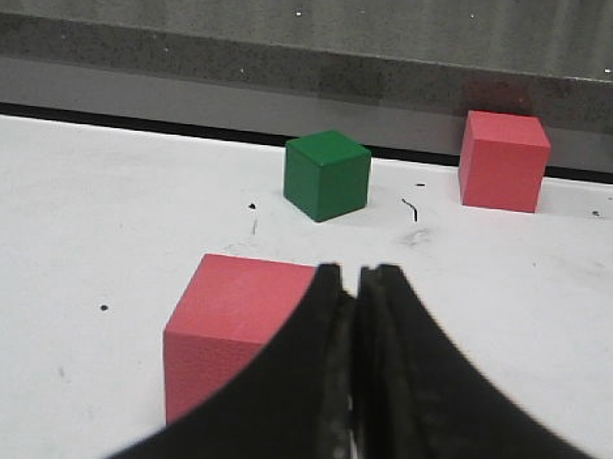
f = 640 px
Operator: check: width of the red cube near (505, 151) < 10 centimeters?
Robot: yes
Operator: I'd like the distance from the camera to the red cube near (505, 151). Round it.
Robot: 49 centimeters
